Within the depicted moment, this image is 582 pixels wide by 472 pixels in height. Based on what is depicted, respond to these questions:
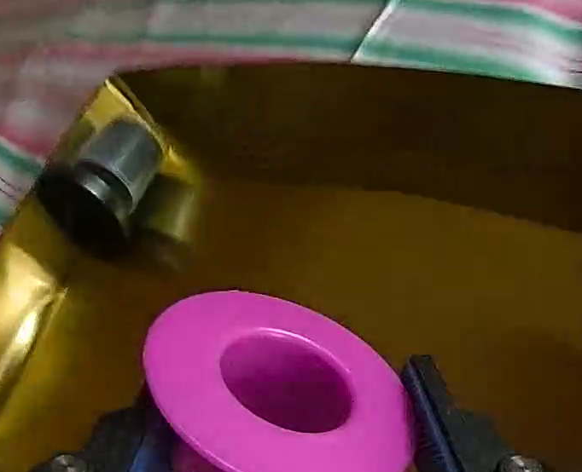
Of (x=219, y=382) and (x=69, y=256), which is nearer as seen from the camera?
(x=219, y=382)

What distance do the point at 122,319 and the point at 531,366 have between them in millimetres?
194

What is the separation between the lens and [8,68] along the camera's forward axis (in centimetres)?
49.7

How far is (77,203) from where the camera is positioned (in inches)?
10.15

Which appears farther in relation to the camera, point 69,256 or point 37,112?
point 37,112

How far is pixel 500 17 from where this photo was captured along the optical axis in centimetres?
26.3

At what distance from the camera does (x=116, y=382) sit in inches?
9.53

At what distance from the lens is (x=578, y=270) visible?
184 mm

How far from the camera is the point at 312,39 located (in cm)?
30.9

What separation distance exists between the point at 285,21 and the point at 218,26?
0.192 ft

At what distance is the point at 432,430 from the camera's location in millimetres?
90

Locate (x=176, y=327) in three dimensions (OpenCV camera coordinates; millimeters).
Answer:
(-22, 18, 100)

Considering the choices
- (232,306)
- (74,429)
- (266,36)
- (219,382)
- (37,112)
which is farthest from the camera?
(37,112)

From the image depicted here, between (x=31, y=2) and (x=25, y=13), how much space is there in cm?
2.5

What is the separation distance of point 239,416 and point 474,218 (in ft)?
0.52

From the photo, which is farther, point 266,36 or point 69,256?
point 266,36

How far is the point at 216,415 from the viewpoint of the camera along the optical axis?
8.5 centimetres

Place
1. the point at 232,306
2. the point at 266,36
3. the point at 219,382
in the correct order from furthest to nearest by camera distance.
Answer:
the point at 266,36 → the point at 232,306 → the point at 219,382

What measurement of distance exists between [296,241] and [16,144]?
29.5 cm

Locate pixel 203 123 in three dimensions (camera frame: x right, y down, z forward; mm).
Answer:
(-49, -64, 289)

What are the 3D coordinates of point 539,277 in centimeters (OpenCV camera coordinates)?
(9.7, 1.7, 19.0)

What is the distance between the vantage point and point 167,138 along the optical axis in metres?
0.31

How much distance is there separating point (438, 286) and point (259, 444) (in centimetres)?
13.9
